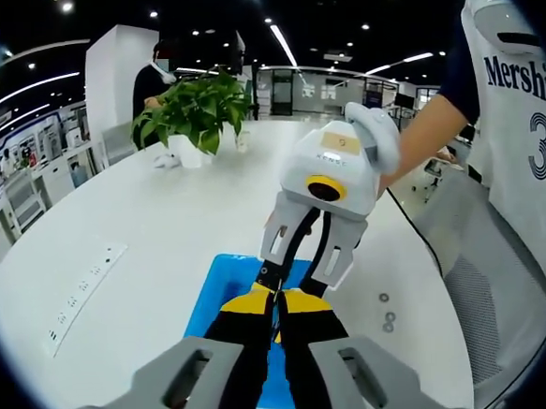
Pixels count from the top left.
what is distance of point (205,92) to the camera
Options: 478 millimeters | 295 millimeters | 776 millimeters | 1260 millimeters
478 millimeters

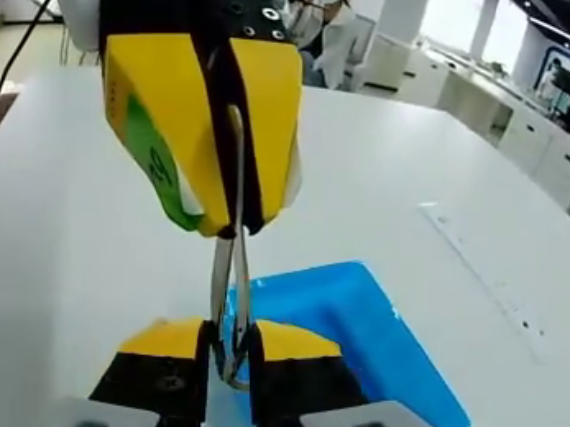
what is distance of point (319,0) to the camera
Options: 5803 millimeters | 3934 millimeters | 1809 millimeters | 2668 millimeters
1809 millimeters

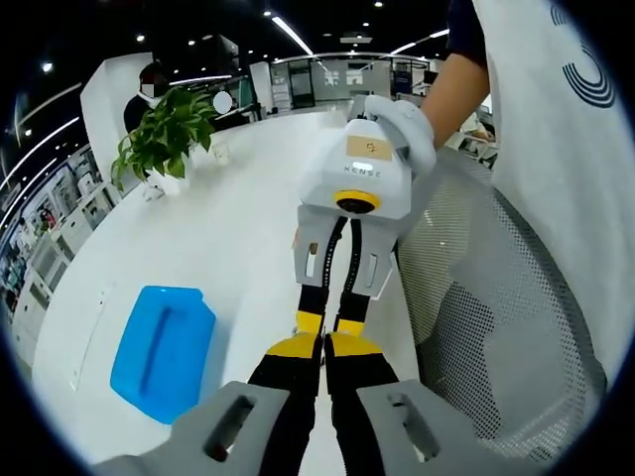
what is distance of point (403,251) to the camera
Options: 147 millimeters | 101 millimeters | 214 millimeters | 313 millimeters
313 millimeters

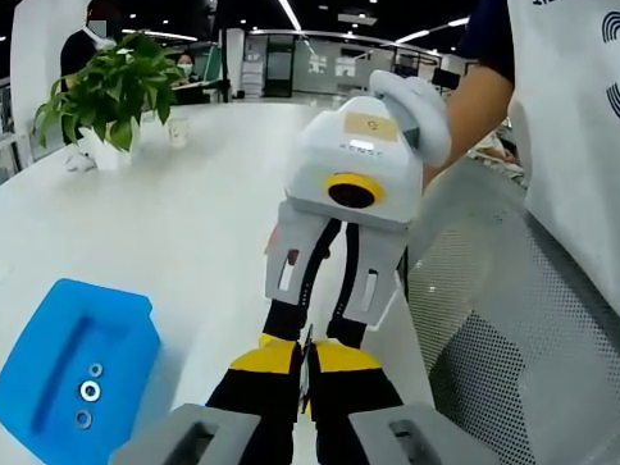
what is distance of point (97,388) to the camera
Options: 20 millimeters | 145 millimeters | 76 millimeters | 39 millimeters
145 millimeters

